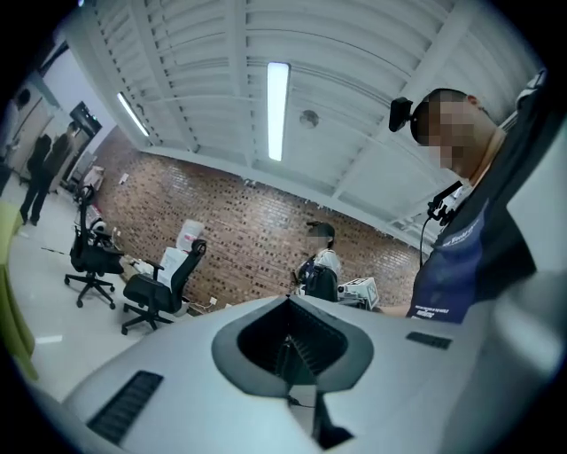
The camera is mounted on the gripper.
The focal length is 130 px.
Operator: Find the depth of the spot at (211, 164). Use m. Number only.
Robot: 2.41
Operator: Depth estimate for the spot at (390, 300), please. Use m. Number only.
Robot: 1.95
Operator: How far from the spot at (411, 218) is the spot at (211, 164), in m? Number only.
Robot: 3.99
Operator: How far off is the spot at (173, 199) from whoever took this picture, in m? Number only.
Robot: 2.11
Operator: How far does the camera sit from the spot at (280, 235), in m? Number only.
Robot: 2.16
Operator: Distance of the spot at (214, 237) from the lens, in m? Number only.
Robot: 2.02
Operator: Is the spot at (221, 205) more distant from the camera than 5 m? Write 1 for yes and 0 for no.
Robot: 0
